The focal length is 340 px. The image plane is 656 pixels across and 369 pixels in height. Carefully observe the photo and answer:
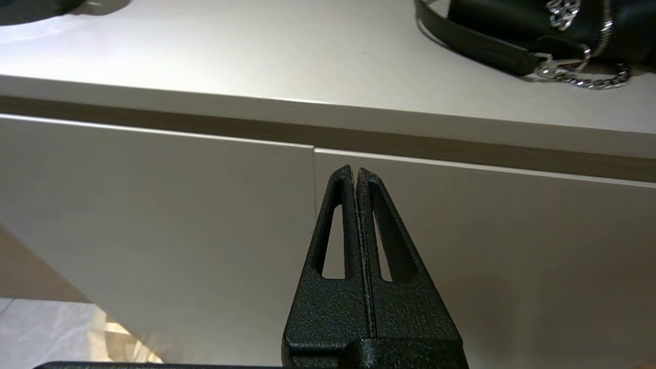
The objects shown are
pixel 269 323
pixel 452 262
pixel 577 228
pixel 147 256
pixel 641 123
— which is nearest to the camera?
pixel 641 123

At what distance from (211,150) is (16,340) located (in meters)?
1.229

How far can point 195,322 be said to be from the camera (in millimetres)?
683

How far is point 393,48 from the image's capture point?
0.327 meters

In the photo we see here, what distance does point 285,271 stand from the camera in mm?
470

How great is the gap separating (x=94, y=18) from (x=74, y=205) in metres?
0.227

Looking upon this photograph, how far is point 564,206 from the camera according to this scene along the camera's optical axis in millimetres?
304

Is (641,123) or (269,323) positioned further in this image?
(269,323)

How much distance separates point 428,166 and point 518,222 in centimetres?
11.7

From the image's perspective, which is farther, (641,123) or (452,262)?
(452,262)

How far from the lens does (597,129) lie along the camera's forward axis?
25.3 centimetres

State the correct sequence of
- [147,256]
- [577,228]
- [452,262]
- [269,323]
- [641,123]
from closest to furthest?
[641,123] < [577,228] < [452,262] < [147,256] < [269,323]

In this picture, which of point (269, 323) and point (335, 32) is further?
point (269, 323)

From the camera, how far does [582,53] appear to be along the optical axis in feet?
0.963

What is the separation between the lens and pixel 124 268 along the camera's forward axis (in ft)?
1.771

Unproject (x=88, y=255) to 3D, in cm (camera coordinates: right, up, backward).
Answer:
(-37.7, -11.2, -52.3)

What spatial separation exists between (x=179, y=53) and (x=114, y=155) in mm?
124

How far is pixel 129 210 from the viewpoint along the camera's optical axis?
0.415 meters

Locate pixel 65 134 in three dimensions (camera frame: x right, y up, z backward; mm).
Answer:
(-262, 50, -332)

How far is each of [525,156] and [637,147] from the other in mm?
77

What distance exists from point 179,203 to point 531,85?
1.238 feet

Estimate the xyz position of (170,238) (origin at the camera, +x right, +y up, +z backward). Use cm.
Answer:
(-21.2, -7.3, -45.0)

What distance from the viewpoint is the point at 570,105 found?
26.9 centimetres
